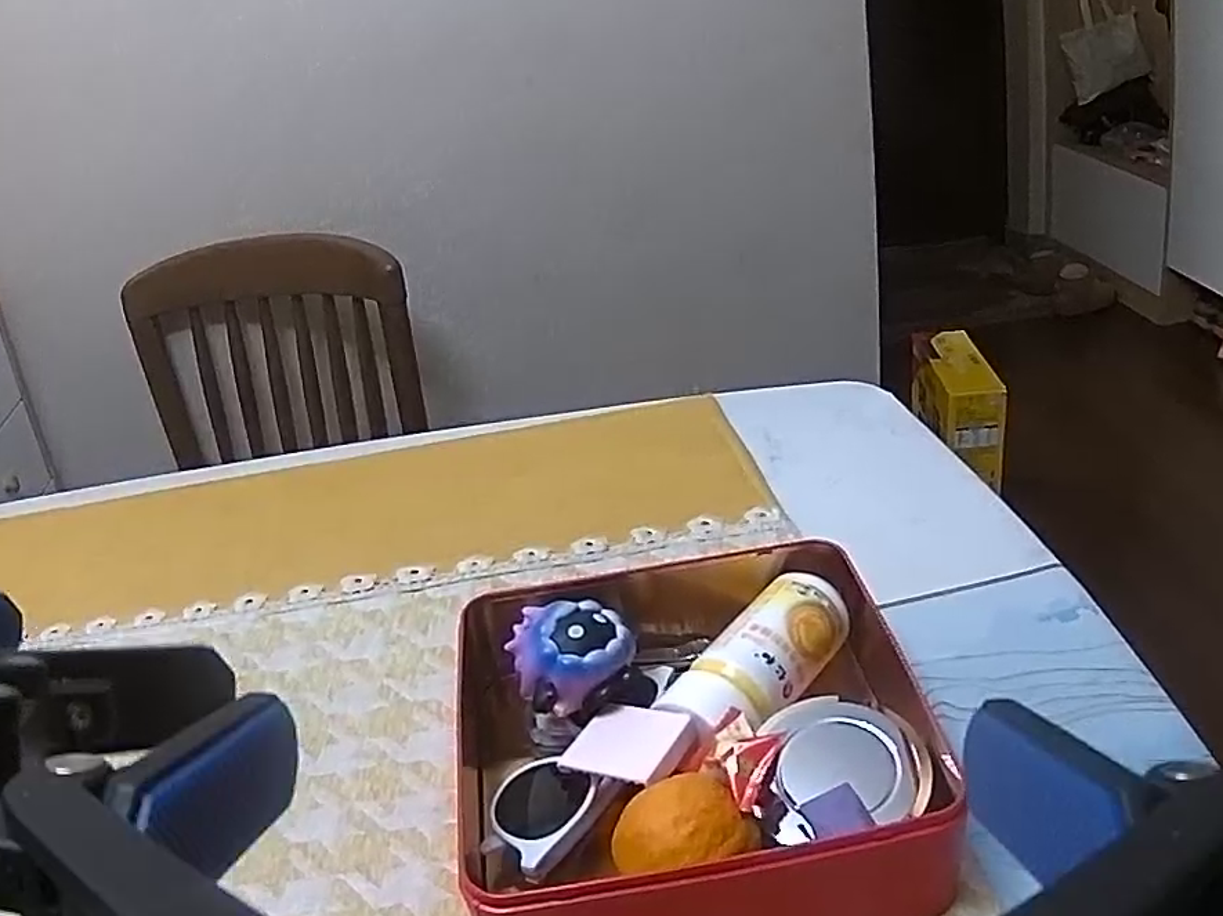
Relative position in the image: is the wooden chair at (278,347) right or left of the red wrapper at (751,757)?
Left.

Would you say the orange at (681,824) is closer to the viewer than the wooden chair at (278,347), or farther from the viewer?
Closer.

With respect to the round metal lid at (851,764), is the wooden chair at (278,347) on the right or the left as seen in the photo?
Left.

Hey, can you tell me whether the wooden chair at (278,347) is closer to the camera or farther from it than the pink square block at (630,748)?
Farther.

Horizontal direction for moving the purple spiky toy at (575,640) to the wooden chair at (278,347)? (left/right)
Left.

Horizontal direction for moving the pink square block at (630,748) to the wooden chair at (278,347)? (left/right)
Left.

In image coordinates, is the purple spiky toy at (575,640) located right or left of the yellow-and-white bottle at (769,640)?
Left.

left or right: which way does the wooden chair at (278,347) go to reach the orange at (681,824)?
Right.

